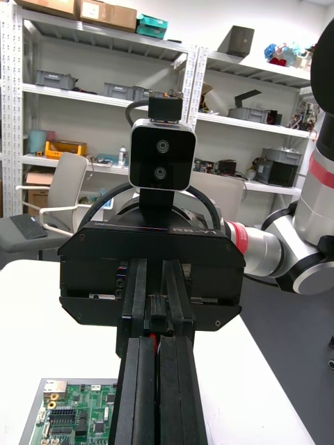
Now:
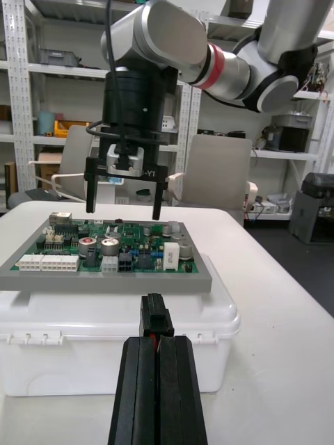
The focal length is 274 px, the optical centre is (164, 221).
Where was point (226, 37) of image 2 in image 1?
[223, 69]
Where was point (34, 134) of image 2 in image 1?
[23, 153]
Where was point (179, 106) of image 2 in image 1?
hidden
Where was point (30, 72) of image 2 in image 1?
[24, 92]
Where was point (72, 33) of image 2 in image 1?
[70, 53]
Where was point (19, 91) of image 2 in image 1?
[11, 110]
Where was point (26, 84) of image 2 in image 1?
[19, 104]
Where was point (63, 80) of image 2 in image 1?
[58, 99]
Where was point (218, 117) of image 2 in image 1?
[210, 146]
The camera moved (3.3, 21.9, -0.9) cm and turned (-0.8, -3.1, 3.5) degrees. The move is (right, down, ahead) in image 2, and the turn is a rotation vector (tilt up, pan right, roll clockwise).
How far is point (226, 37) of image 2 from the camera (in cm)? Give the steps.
Same point in image 1: (223, 69)
Lens distortion: too large to triangulate
Depth ≈ 254.6 cm
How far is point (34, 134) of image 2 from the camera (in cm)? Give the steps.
Same point in image 1: (23, 153)
Lens distortion: small
Without the rotation = (23, 153) rotated by (0.8, 3.1, -3.5) degrees = (37, 159)
Parallax in y = 159 - 134 = 25 px
Pixels from centre = 159 - 221 = -62 px
Depth = (focal length × move down - pixels from centre × move ahead) / parallax = (274 × 21.9 - (-62) × (-0.9)) / 25 = (6000.6 - 55.8) / 25 = 5944.8 / 25 = 237.8 cm
